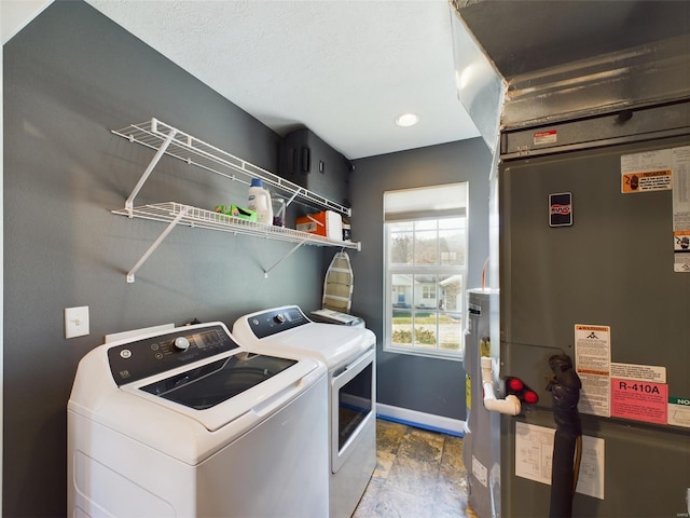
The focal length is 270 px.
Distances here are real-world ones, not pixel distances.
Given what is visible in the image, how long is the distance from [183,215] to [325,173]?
54.9 inches

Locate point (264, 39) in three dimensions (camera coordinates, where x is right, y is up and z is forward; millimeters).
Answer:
(-374, 1022, 1270)

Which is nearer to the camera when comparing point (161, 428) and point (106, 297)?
point (161, 428)

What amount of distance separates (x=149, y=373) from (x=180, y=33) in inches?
58.8

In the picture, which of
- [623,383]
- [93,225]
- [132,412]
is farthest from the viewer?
[93,225]

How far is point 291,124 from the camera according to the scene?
203 centimetres

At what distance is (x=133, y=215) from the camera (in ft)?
3.93

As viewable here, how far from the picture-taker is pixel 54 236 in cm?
102

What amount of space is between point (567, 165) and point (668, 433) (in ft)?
2.21

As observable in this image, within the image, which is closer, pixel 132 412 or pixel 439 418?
pixel 132 412

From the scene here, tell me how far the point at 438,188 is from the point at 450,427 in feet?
6.81

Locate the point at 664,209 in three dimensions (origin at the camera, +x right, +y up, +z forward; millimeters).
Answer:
(751, 115, 640)

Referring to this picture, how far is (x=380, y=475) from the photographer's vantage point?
6.22 feet

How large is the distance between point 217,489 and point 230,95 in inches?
76.0

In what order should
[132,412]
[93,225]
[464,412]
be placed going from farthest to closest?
1. [464,412]
2. [93,225]
3. [132,412]

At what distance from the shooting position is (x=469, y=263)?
2314 mm

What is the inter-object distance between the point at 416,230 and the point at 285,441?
2.06 metres

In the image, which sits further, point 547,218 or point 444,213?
point 444,213

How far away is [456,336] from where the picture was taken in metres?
2.40

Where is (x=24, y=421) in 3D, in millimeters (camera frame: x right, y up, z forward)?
(-1120, -567, 952)

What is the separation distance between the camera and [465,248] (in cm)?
237

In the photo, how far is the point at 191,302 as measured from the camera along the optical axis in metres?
1.50

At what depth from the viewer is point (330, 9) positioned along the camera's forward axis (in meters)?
1.12
